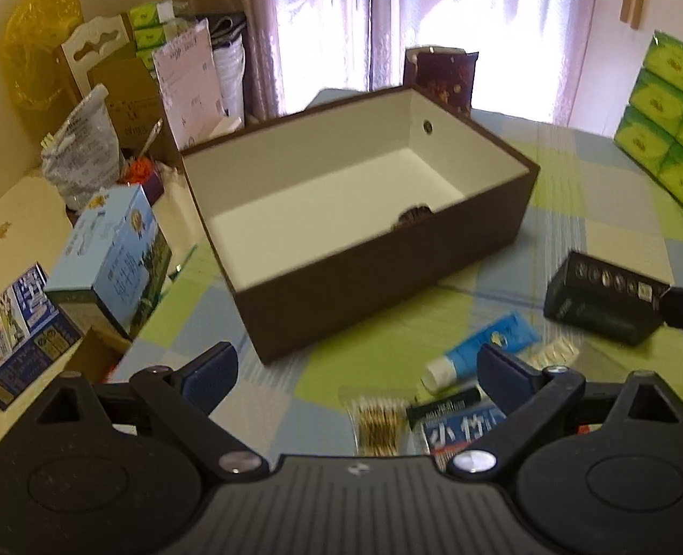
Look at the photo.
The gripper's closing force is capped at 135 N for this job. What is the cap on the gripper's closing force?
The closing force is capped at 135 N.
is the camera less than 300 cm away from the spot at pixel column 429, row 17
yes
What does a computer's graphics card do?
It handles the calculations needed to draw images and video on the screen.
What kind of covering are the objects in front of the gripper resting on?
They are resting on a checked cloth in soft blues, greens and pale tones.
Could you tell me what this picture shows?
A black two-armed gripper faces a table holding a large open box with a pale interior, a blue tube, a dark box and some small packets, with more boxes and bags to the left and a bright curtained window behind.
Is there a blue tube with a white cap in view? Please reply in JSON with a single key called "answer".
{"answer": "yes"}
